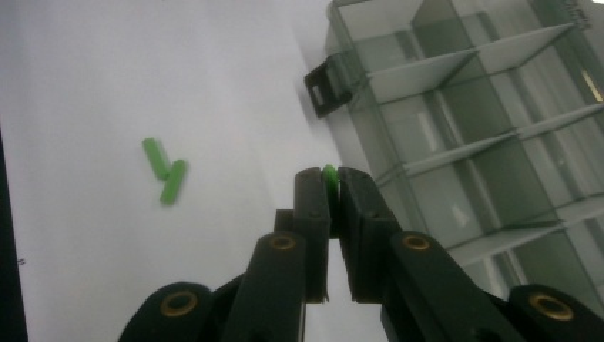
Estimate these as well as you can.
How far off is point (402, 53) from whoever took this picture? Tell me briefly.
The distance from the camera to point (402, 53) is 20.3 cm.
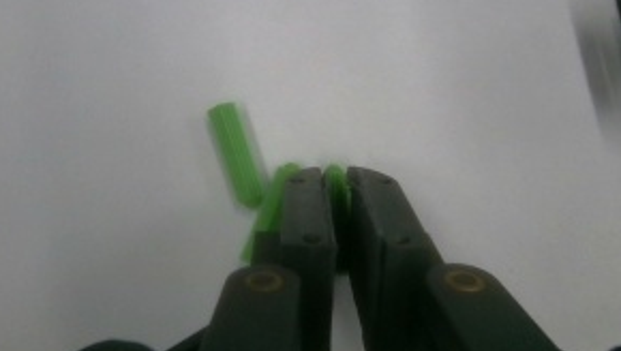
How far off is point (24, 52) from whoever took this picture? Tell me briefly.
The distance from the camera to point (24, 52) is 11.4 cm.
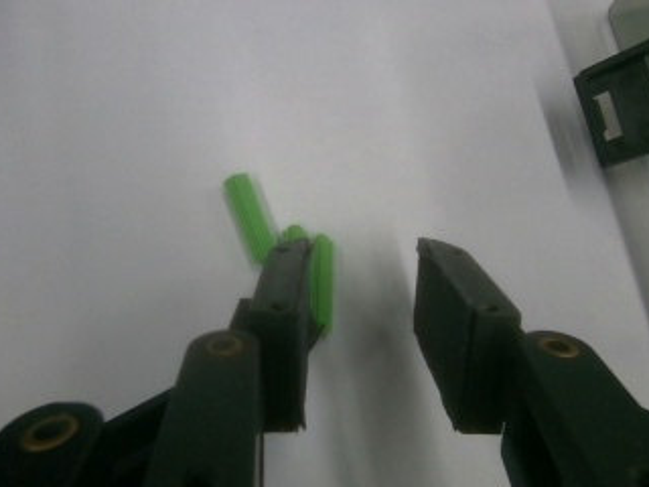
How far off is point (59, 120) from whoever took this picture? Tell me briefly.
The distance from the camera to point (59, 120) is 12.3 cm.
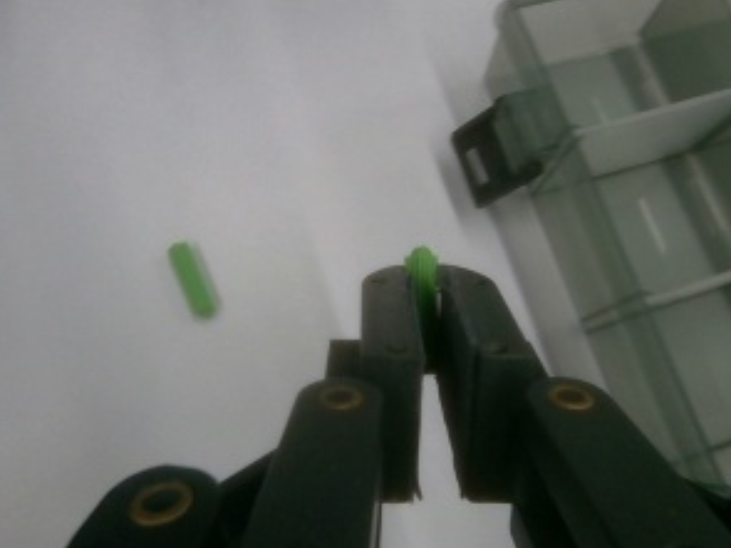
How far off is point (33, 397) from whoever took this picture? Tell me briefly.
The distance from the camera to point (33, 397) is 16.5 cm.
